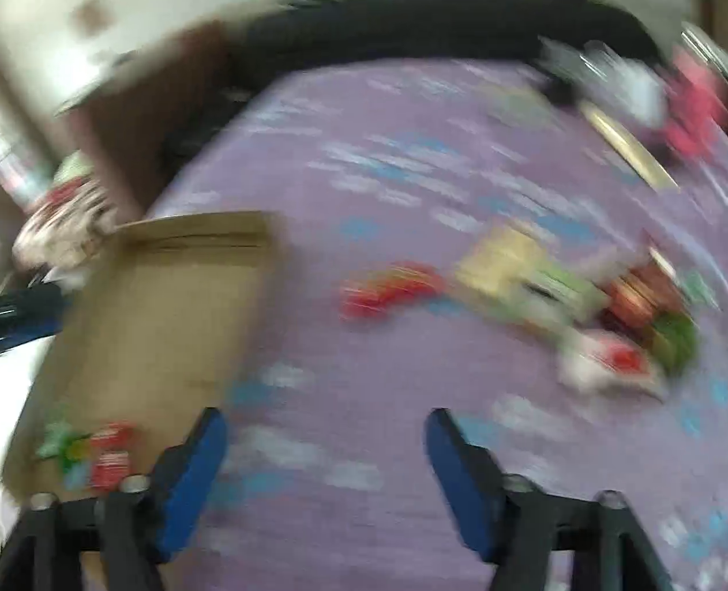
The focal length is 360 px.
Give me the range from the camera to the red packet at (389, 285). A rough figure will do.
23 cm
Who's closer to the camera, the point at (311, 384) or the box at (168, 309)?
The point at (311, 384)
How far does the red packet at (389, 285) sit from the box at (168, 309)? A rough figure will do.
19 cm
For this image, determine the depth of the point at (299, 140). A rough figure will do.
41 cm
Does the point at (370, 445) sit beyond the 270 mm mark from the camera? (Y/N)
N
